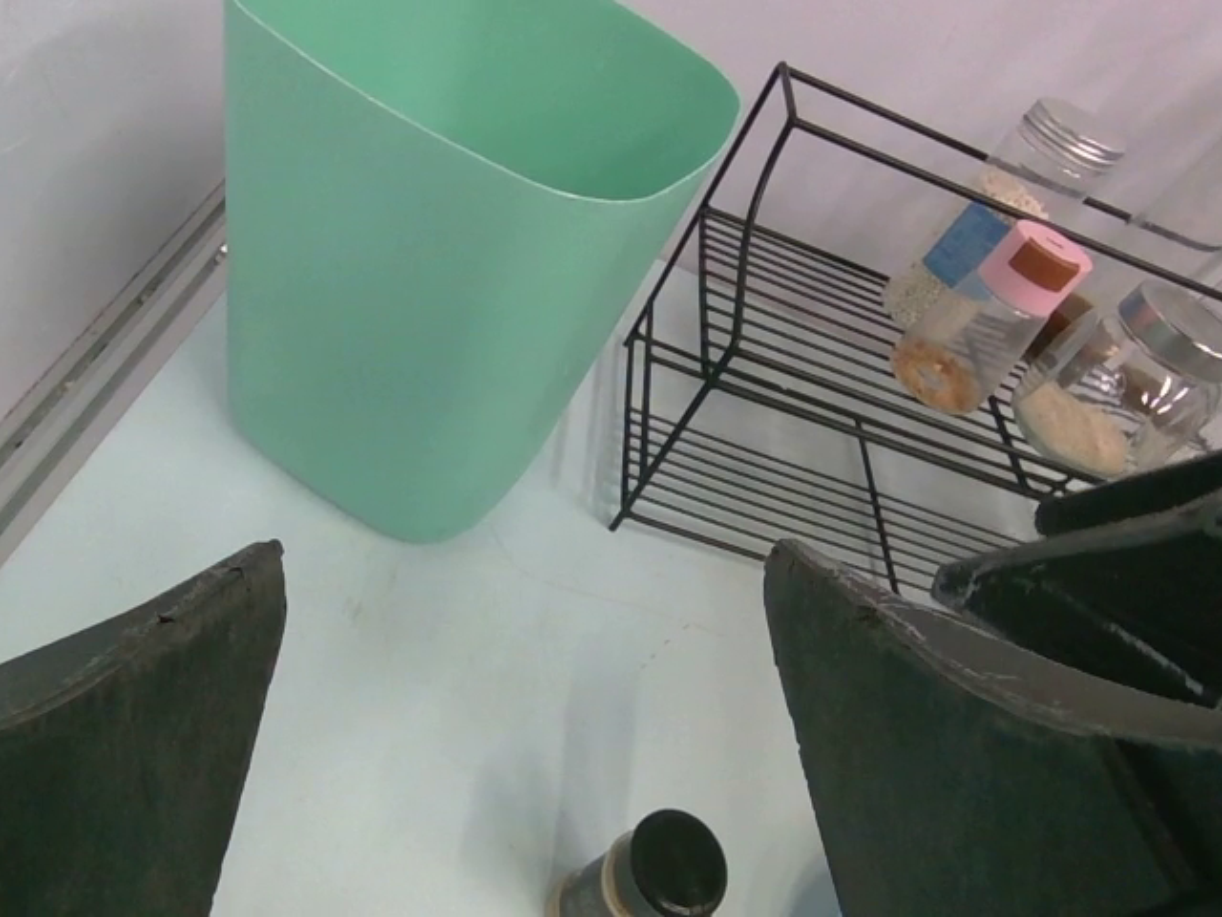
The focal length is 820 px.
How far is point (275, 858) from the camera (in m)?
0.36
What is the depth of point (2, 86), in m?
0.40
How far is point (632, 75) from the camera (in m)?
0.45
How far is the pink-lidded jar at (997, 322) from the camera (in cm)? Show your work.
Actual size ≈ 5.3 cm
Edge pixels: (957, 287), (1026, 347)
Size in the image = √((1026 − 957)² + (347 − 287)²) = 91 px
Distance = focal length × actual size ÷ size in the image = 820 × 5.3 ÷ 91 = 47.8 cm
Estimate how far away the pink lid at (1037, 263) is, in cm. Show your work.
Actual size ≈ 4.8 cm
Edge pixels: (1004, 301), (1062, 237)
Size in the image = √((1062 − 1004)² + (301 − 237)²) = 86 px
Distance = focal length × actual size ÷ size in the image = 820 × 4.8 ÷ 86 = 45.8 cm
